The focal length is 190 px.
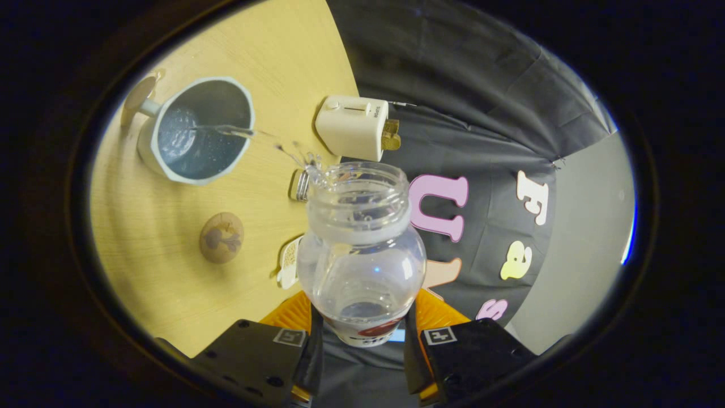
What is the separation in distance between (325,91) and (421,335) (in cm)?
55.3

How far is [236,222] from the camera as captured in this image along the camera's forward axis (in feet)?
0.80

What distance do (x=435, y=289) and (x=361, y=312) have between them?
83.8 cm

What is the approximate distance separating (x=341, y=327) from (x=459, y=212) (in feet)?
2.75

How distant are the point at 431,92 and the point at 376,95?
27.9cm

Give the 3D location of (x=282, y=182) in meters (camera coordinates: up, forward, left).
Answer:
(0.069, 0.350, 0.174)

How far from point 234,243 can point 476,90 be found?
1.03m

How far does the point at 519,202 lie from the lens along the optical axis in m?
0.78

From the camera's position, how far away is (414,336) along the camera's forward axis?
71 millimetres

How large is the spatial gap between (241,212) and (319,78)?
0.40 m

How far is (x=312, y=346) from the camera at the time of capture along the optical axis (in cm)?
6.2

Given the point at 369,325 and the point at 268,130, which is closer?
the point at 369,325

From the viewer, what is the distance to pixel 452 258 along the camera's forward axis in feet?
2.53

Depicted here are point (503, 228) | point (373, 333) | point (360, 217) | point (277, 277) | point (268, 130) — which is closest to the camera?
point (360, 217)

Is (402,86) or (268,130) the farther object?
(402,86)

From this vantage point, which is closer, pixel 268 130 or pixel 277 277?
pixel 268 130

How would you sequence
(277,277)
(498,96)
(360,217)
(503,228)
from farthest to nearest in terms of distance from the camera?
(503,228), (498,96), (277,277), (360,217)

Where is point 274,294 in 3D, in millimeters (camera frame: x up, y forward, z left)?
(-236, 373, 228)

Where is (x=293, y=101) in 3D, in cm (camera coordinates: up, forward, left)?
(25.6, 29.4, 14.9)

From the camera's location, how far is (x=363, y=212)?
0.07m

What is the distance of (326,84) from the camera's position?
0.37 meters

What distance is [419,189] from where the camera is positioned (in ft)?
2.68

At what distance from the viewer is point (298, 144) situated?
365mm
